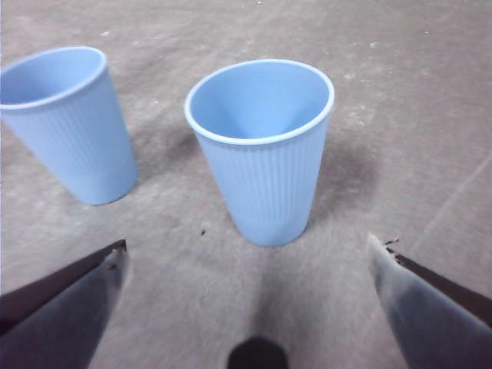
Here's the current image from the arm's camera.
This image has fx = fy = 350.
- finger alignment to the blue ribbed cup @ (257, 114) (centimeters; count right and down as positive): +0.4, -3.0
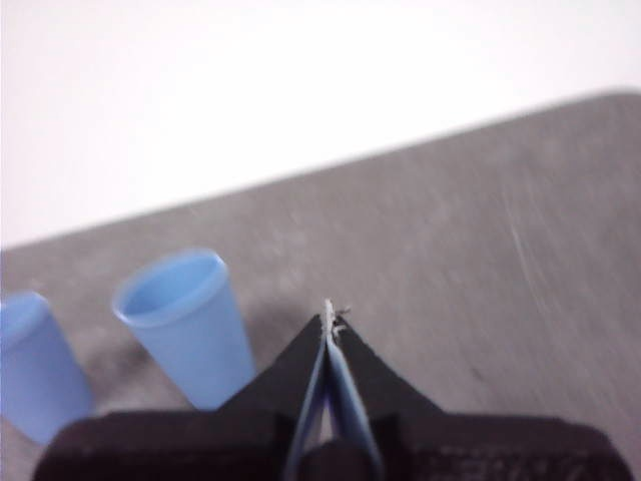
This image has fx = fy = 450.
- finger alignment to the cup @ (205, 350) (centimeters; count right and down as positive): -8.9, +12.2
